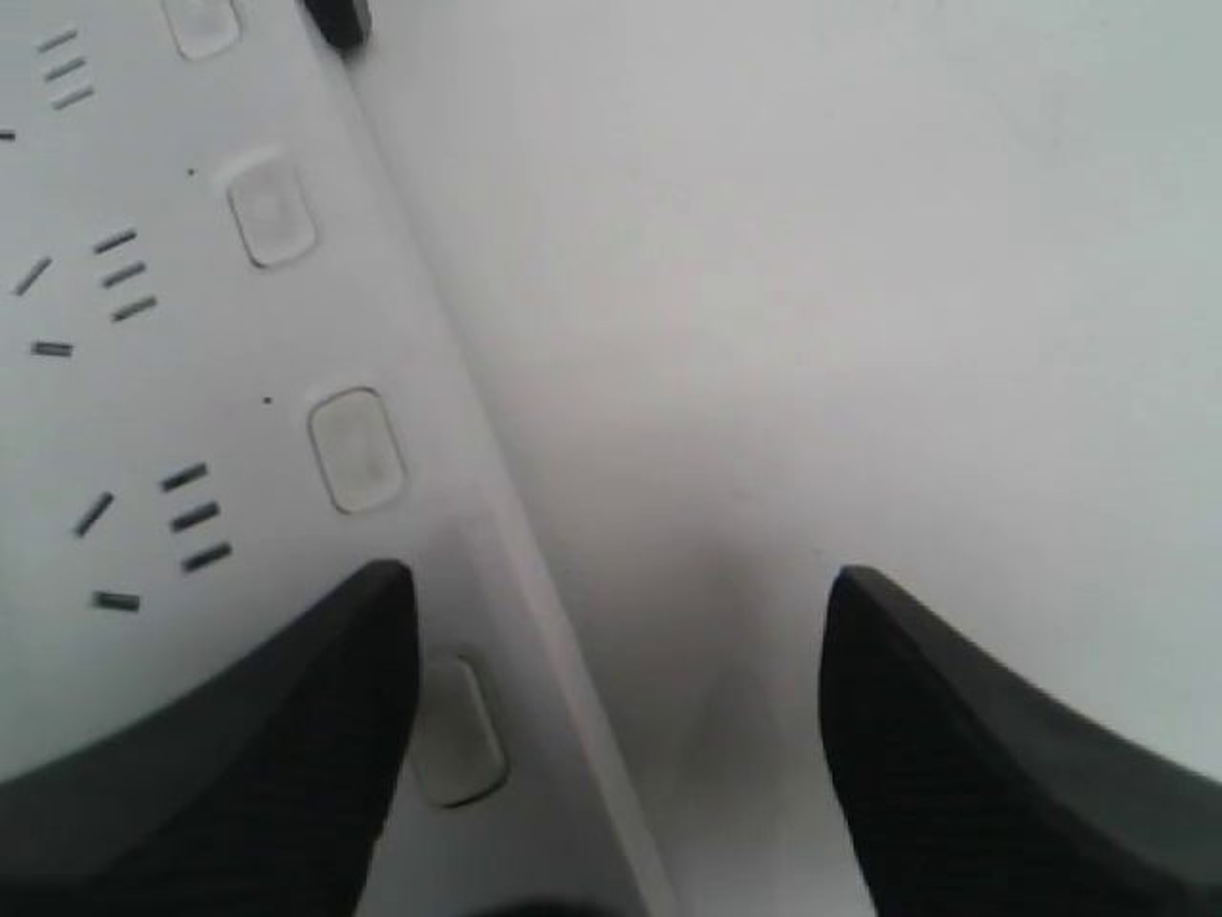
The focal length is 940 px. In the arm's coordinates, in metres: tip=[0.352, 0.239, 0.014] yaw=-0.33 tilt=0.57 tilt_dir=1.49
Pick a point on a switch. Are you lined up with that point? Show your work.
Switch: at (459, 728)
Going straight down, the gripper lands at: (641, 668)
Error right in the picture: about -0.021 m
Error up in the picture: about -0.006 m
Picture right, in the arm's axes = (cos(yaw), sin(yaw)) = (cos(-0.33), sin(-0.33)) = (0.946, -0.324)
Picture up, in the arm's axes = (-sin(yaw), cos(yaw)) = (0.324, 0.946)
Move = error right * picture right + error up * picture up = -0.021 * (0.946, -0.324) + (-0.006) * (0.324, 0.946) = (-0.022, 0.001) m
Goal = tip + move = (0.352, 0.239) + (-0.022, 0.001) = (0.330, 0.240) m
Length of the move = sqrt((-0.022)^2 + 0.001^2) = 0.022 m
Lined up (within 0.02 m)? 0.022 >= 0.02, so no
